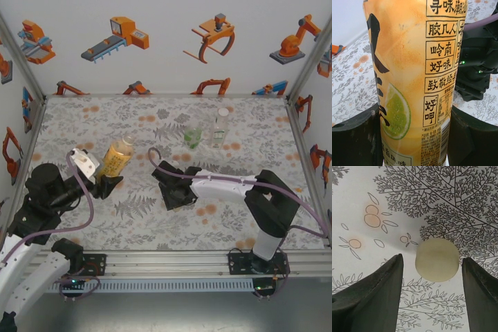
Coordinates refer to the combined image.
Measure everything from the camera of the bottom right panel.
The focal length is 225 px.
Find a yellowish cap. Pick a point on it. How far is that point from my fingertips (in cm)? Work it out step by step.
Where the fingertips would meet: pixel (432, 260), depth ≈ 14.9 cm
Yellowish cap: pixel (437, 259), depth ≈ 14.2 cm
Forward = object depth - fingertip depth = 14.2 - 14.9 = -0.7 cm
Right of the fingertips ≈ 0.3 cm
Down from the fingertips ≈ -0.1 cm
Total distance = √(forward² + right² + down²) = √((-0.7)² + 0.3² + (-0.1)²) = 0.8 cm
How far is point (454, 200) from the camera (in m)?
0.137
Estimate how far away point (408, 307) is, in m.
0.188
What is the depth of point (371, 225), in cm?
15.0
